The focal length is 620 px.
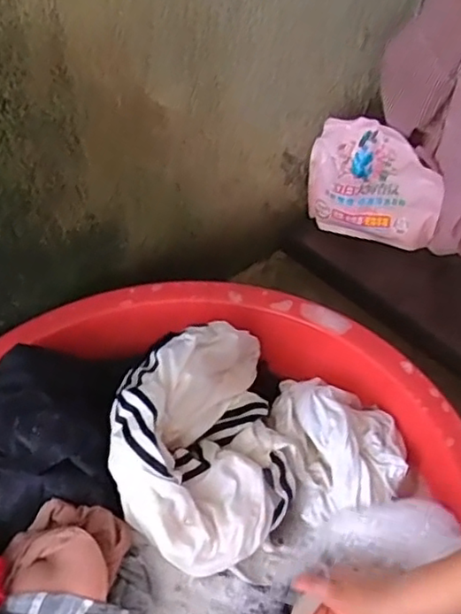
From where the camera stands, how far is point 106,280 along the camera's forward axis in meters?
0.91

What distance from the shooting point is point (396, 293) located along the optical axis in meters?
1.03

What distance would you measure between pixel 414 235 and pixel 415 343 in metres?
0.18

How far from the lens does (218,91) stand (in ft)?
2.79

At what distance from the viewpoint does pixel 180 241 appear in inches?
38.06

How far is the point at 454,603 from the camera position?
1.632ft

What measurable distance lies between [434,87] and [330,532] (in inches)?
24.39

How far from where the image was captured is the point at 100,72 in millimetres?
720

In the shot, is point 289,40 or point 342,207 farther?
point 342,207

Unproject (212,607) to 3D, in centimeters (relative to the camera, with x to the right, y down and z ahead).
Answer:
(-1.9, 32.5, 66.8)

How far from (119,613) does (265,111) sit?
706 mm

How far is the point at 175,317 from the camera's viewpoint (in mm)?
853

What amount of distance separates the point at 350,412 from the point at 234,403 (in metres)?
0.15

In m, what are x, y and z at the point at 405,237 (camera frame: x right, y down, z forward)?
(0.298, -0.118, 1.053)

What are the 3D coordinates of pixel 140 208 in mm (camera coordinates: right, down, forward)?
(-126, -138, 884)

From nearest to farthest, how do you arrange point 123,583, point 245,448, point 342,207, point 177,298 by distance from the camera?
point 123,583
point 245,448
point 177,298
point 342,207

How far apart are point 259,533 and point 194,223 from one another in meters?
0.49

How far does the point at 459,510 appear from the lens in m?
0.65

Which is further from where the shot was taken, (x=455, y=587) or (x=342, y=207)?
(x=342, y=207)

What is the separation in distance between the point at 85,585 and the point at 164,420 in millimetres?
179

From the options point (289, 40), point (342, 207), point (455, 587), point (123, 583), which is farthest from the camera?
point (342, 207)

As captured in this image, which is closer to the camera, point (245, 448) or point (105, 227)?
point (245, 448)

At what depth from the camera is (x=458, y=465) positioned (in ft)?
2.18
